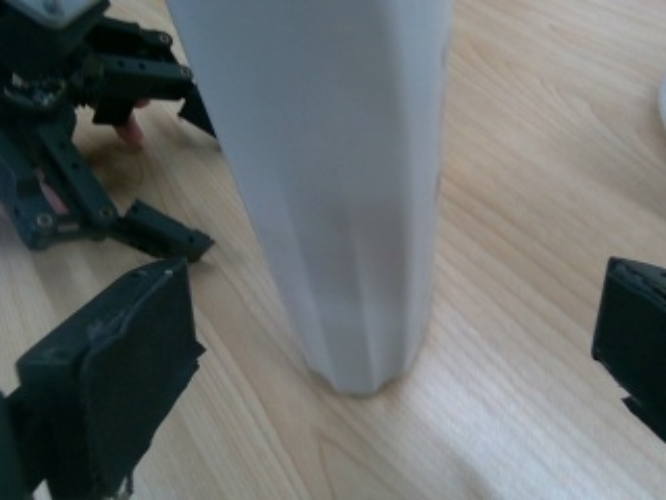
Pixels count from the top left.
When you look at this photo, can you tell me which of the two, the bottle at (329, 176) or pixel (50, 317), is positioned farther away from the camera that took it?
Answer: I'd go with pixel (50, 317).
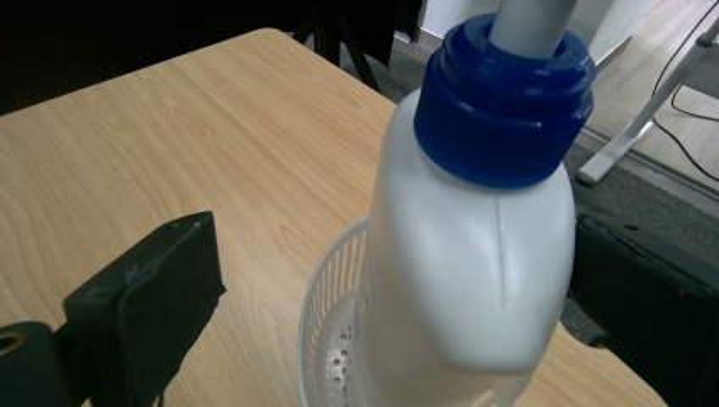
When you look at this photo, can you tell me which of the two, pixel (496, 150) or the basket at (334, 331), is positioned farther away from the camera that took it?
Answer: I'd go with the basket at (334, 331).
